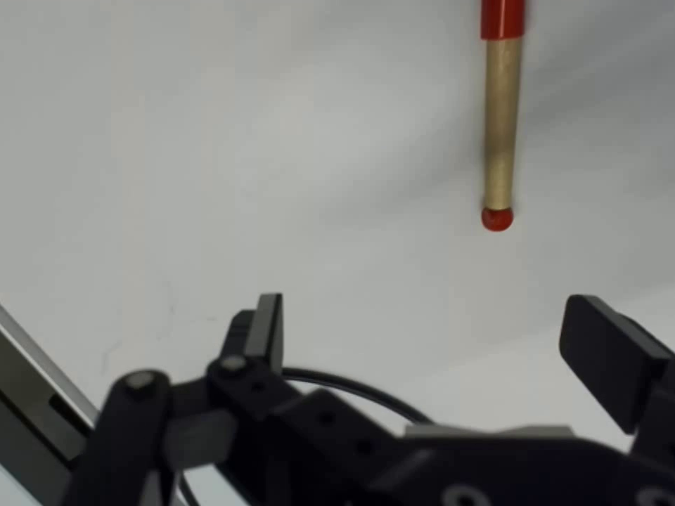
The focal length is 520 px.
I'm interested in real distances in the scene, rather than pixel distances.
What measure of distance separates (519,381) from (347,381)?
0.102 meters

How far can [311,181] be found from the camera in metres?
0.272

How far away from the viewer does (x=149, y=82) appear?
271 millimetres

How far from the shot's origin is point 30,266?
1.180 feet

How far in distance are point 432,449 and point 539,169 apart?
183 millimetres

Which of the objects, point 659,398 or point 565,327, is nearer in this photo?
point 659,398

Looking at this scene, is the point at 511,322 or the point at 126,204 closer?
the point at 511,322

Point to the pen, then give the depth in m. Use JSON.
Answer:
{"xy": [500, 119], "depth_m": 0.225}

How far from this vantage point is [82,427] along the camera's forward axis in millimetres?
429

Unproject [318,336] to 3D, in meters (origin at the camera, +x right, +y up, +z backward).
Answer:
(-0.012, -0.051, -0.317)

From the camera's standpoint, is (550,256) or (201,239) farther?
(201,239)

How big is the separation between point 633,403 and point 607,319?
0.074ft

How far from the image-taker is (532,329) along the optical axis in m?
0.277

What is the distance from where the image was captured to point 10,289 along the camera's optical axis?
1.241 ft

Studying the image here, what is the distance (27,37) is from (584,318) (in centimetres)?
30.5

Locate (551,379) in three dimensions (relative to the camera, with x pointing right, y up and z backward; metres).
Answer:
(0.118, -0.070, -0.287)

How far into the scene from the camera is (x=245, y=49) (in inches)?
9.82

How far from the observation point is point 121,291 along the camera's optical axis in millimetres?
346
